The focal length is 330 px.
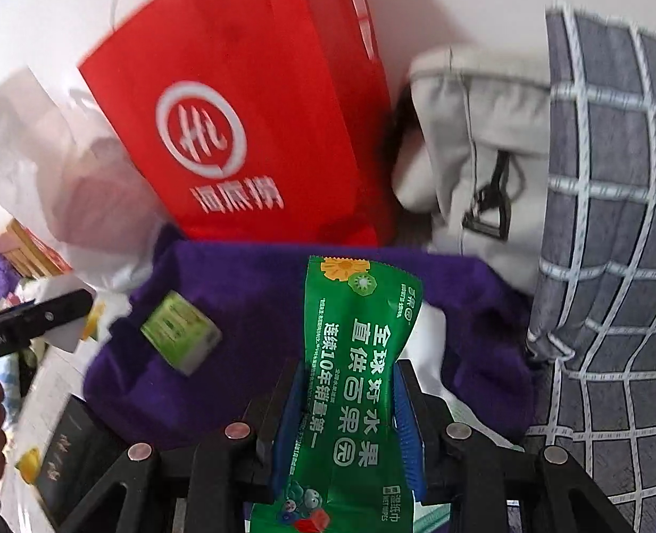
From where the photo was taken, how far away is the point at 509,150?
167 mm

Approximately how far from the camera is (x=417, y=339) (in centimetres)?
18.4

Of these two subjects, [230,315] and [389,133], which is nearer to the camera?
[389,133]

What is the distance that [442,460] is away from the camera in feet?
0.22

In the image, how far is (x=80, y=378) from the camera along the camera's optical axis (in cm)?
31.1

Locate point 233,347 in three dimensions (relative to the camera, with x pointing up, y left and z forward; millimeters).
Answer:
(-69, 83, 272)

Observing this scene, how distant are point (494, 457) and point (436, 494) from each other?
0.054 ft

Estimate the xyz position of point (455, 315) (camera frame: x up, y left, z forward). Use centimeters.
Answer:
(-3.0, -7.8, 19.0)

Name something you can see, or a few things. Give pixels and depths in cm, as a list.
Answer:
- pale grey bag (480, 152): 18.5 cm

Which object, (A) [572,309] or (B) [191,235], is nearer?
(A) [572,309]

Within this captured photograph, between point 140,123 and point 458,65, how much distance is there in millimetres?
248

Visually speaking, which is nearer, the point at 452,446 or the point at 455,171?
the point at 452,446

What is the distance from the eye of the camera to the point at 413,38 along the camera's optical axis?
9.04 inches

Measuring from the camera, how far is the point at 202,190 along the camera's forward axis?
274mm

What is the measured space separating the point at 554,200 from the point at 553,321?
67mm

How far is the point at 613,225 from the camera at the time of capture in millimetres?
107

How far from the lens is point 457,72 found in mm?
155

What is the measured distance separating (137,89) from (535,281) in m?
0.34
